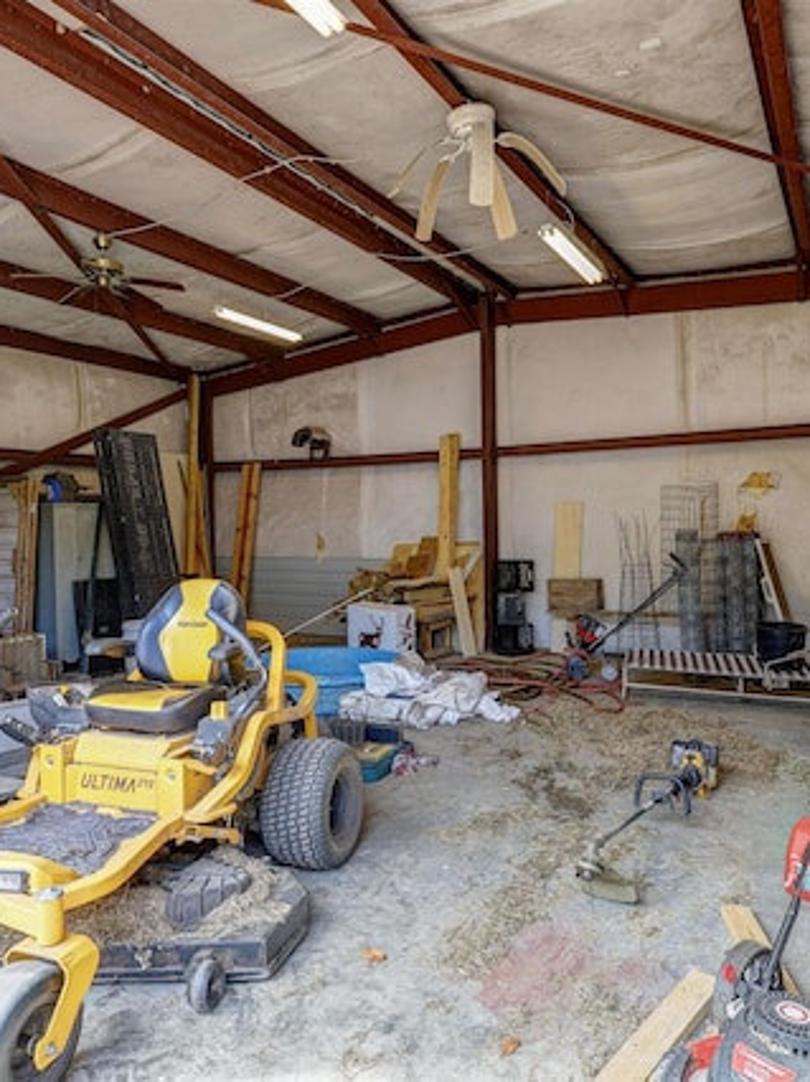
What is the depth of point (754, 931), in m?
2.576
